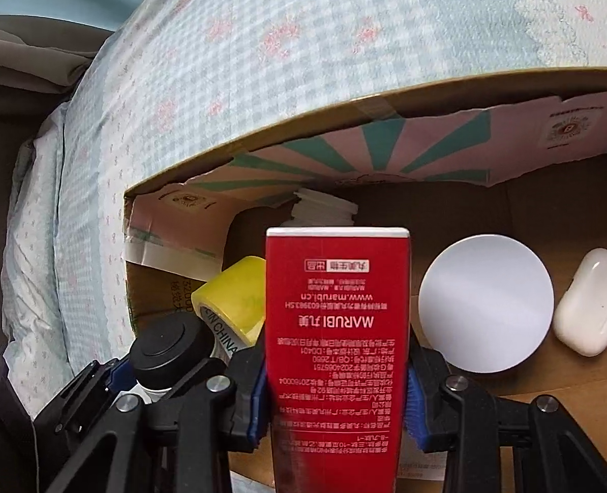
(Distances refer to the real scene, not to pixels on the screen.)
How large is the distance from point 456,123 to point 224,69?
0.256 meters

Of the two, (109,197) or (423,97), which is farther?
(109,197)

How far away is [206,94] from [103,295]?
13.96 inches

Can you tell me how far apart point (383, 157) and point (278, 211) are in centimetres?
10.4

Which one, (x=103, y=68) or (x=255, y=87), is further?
(x=103, y=68)

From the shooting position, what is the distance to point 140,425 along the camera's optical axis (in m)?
0.066

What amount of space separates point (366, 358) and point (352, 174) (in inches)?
4.13

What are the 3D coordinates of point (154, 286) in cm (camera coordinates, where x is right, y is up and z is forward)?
(-10.4, -2.8, 20.0)

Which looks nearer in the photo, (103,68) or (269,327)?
(269,327)

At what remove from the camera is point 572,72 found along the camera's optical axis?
2.23 inches

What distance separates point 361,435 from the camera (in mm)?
86

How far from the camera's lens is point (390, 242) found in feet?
0.289

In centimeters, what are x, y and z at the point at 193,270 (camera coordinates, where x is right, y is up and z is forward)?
(-8.1, -1.8, 22.0)

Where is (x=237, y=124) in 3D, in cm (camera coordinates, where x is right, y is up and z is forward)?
(-6.0, 10.6, 25.5)

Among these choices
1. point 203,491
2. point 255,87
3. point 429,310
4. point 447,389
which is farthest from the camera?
point 255,87

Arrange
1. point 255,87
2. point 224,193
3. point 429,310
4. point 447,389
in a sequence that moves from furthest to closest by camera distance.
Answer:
1. point 255,87
2. point 224,193
3. point 429,310
4. point 447,389

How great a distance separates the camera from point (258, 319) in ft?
0.500

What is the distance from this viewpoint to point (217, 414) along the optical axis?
74mm

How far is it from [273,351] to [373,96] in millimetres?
86

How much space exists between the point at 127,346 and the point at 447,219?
436mm

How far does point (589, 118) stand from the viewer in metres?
0.074

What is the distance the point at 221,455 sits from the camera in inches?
2.49

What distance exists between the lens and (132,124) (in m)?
0.374
